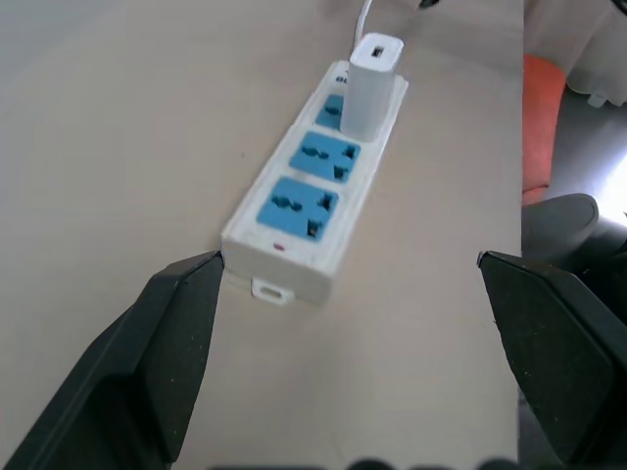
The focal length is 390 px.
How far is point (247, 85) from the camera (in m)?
0.293
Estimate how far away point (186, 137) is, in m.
0.255
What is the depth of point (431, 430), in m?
0.171
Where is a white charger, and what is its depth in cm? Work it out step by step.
Position in the image: (370, 87)
Edge pixels: (357, 138), (381, 33)
Span in pixels = sqrt((381 - 357)**2 + (138 - 33)**2) = 108 px
Actual span ~ 5.7 cm
Depth = focal length * actual span / span in pixels = 390 * 5.7 / 108 = 20.6 cm
